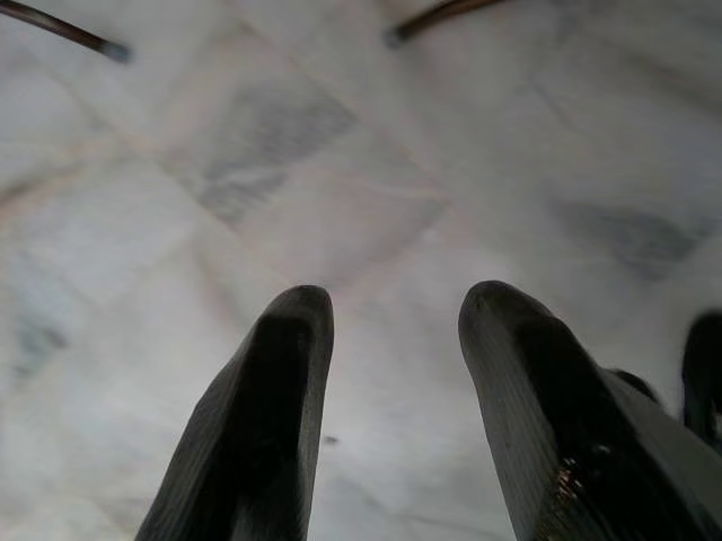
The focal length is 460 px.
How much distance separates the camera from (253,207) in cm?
69.8

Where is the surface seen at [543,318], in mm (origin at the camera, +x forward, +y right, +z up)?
(75, 29, -8)

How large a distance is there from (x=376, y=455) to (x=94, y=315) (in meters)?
0.506

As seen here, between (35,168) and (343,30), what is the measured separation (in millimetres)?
562

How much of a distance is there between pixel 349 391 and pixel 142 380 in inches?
13.37

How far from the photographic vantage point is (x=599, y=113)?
753mm

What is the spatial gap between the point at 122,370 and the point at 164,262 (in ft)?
0.616

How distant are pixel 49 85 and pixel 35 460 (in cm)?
62.3

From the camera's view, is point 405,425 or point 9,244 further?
point 9,244

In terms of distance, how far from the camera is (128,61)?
2.454 feet

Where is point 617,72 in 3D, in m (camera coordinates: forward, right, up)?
(0.757, 0.412, 0.329)

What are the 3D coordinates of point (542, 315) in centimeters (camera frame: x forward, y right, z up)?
(7.7, 2.9, -0.7)

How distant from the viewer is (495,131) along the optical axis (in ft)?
2.398

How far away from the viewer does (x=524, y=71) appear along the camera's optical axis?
29.51 inches

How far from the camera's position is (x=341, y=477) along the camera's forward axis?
2.161 ft

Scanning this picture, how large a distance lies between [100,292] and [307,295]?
78.2 centimetres

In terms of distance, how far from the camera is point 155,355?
0.728 meters

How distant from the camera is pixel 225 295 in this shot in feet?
2.303

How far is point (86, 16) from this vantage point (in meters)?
0.756
